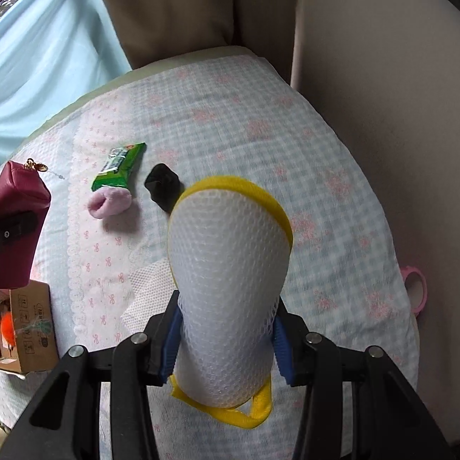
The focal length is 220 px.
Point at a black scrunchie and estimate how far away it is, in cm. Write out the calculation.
Pixel: (164, 186)
Opposite edges: (152, 200), (176, 174)
Size in the image = √((176 - 152)² + (200 - 174)²) = 35 px
Physical size ≈ 5.1 cm
Depth = focal length · physical size / size in the image = 220 · 5.1 / 35 = 32.1 cm
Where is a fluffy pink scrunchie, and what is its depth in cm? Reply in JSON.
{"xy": [109, 202], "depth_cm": 29.0}
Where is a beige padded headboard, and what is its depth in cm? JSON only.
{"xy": [383, 106], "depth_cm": 30.9}
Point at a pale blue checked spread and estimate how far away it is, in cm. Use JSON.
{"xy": [294, 149], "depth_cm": 32.6}
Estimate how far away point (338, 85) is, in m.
0.42
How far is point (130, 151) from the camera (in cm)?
34.8
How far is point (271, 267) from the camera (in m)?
0.09
